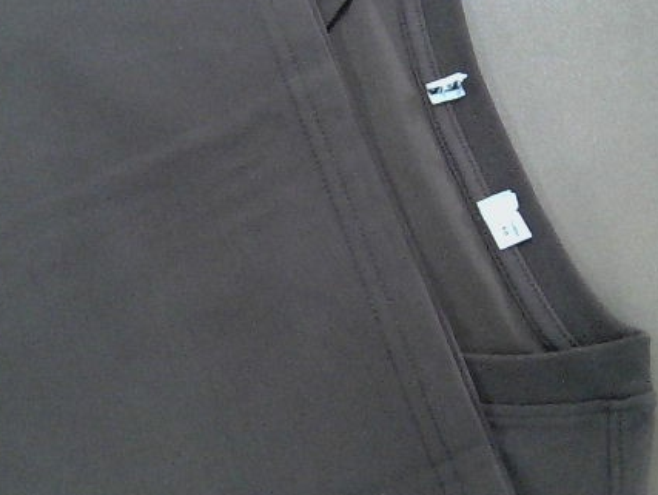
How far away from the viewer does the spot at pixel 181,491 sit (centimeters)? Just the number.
25.2
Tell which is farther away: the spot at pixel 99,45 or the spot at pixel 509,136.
spot at pixel 99,45
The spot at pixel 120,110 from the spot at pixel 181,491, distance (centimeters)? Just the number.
15.0
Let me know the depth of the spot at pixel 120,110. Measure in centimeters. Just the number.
28.9
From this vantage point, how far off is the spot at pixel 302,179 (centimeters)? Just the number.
26.7
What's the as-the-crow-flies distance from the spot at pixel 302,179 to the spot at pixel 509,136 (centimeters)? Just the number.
7.7
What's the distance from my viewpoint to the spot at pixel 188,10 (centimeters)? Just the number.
29.3
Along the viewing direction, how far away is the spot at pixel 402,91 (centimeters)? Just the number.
26.6
